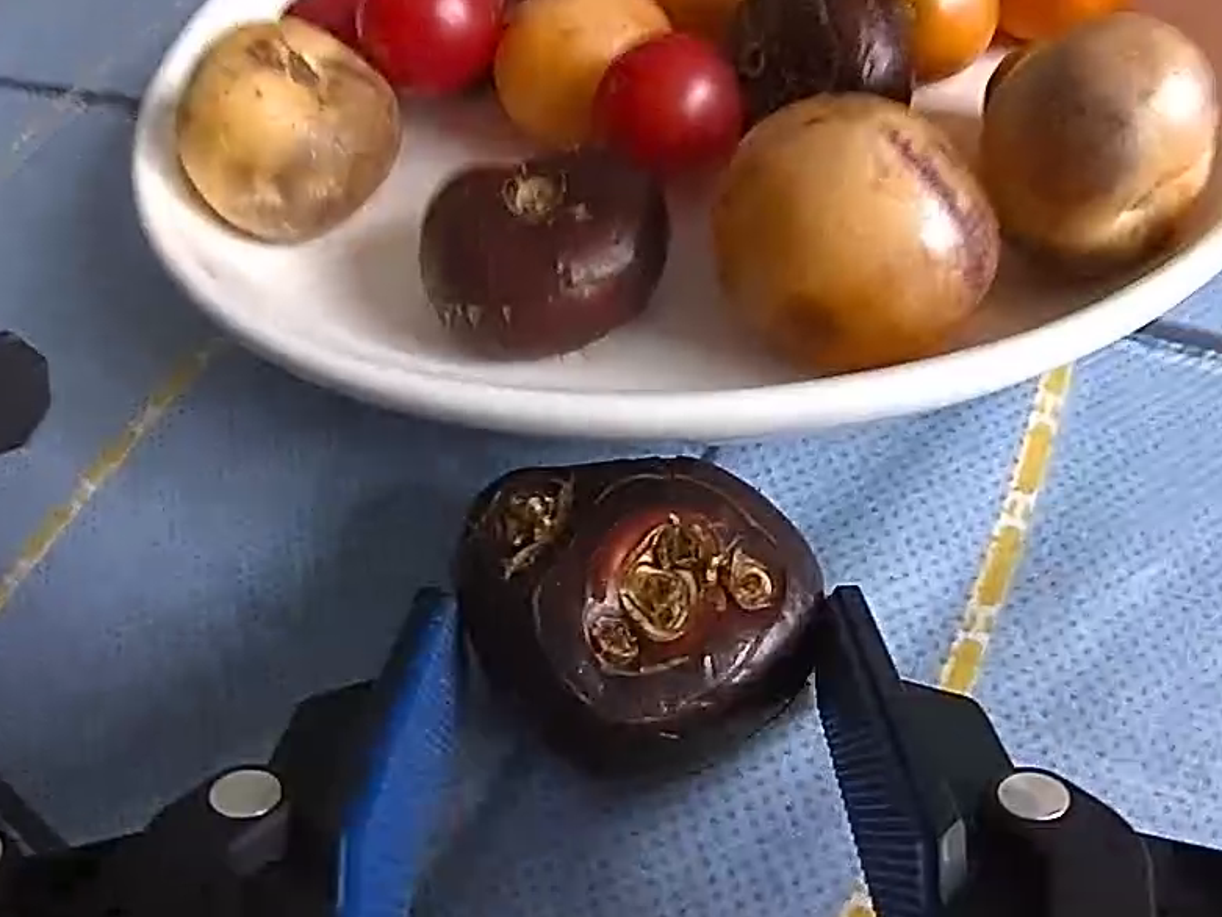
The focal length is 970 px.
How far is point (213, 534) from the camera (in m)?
0.159
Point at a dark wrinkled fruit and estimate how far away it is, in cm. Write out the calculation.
Location: (546, 252)
Edge pixels: (421, 275), (666, 235)
Size in the image = √((666 − 421)² + (275 − 235)²) = 248 px
Actual size ≈ 4.1 cm
Distance = focal length × actual size ÷ size in the image = 970 × 4.1 ÷ 248 = 16.0 cm
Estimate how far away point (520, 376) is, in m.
0.152
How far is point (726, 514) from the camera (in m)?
0.119
